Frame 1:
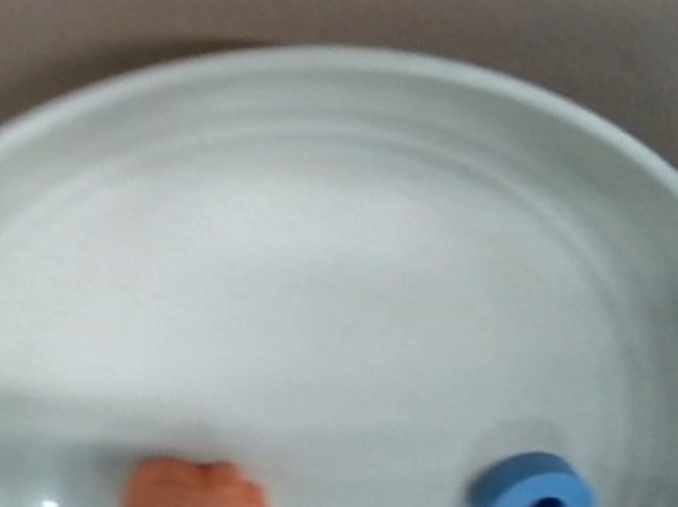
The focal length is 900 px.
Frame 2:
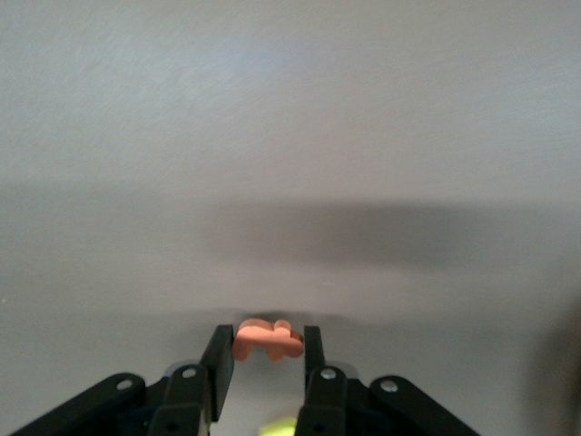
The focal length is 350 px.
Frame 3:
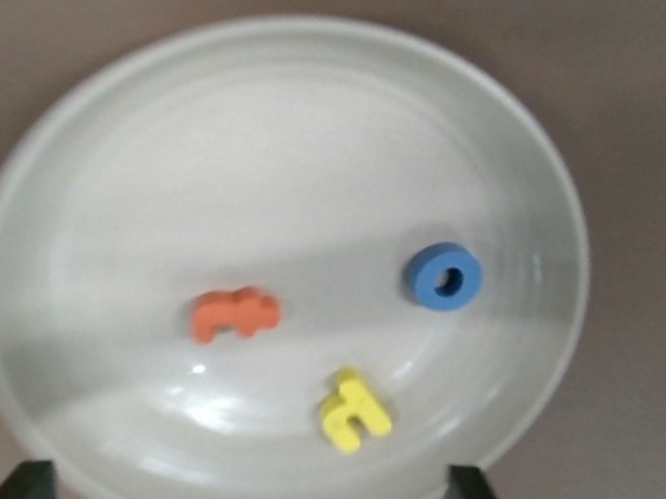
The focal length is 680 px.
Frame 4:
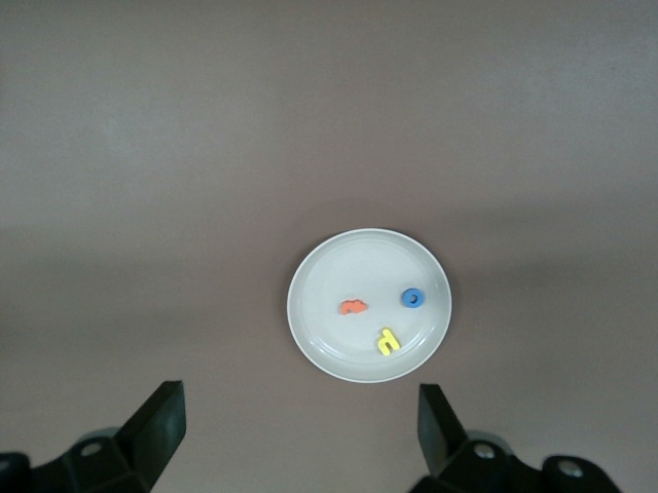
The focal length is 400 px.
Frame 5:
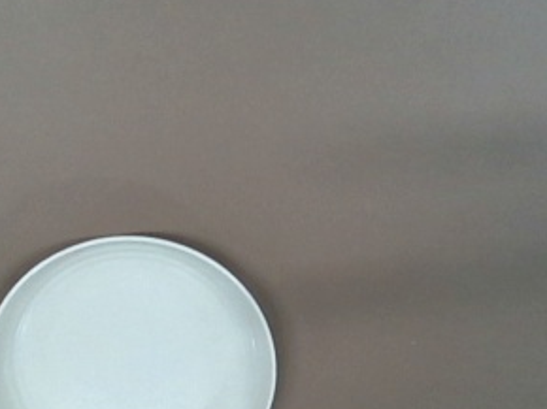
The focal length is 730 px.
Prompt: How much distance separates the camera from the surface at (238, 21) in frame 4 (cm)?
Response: 43.2cm

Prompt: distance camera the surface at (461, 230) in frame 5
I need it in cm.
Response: 50.9cm

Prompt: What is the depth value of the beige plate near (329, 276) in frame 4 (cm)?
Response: 49.1cm

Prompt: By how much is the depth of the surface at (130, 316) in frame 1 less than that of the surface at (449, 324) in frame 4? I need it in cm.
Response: 33.5cm

